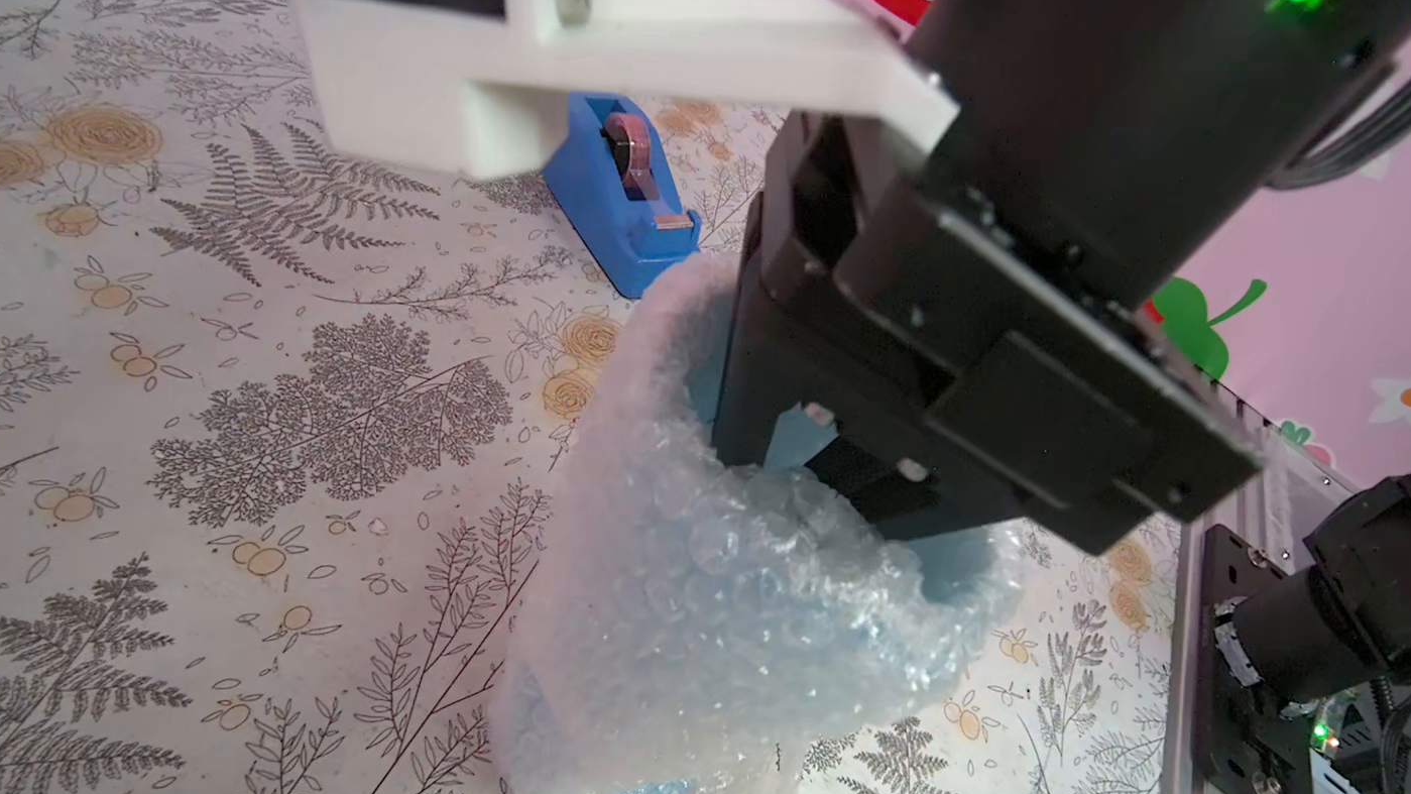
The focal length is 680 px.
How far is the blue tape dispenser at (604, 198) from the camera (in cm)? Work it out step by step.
Real size ≈ 6.6 cm
Edge pixels: (569, 221), (667, 157)
Size in the image = √((667 - 569)² + (221 - 157)²) = 117 px
Distance from the camera = focal length × real size / size in the image = 680 × 6.6 / 117 = 38.4 cm
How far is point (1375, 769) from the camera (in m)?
0.396
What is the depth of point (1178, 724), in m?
0.371
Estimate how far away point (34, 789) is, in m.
0.189
